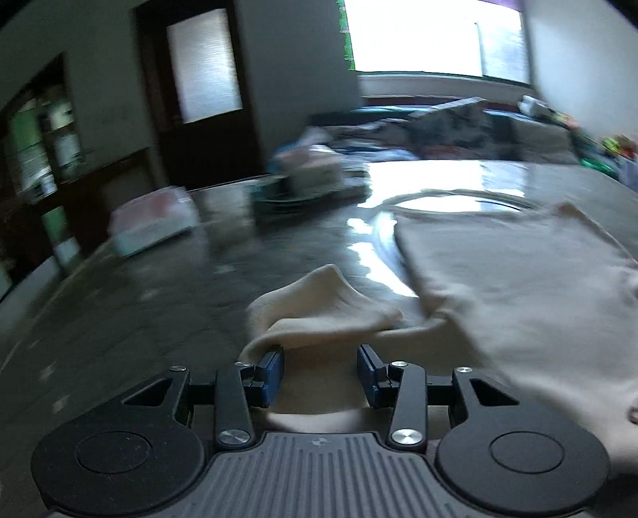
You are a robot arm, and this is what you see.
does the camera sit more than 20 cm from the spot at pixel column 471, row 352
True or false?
False
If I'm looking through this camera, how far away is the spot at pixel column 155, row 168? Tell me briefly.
Roughly 202 cm from the viewpoint.
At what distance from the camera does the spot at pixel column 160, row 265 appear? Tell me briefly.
Roughly 32 cm from the viewpoint.
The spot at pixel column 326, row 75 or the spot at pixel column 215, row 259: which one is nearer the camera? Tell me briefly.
Going with the spot at pixel column 215, row 259.
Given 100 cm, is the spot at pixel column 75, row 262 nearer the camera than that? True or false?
False
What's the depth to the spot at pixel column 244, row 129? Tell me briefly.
Close to 208 cm.
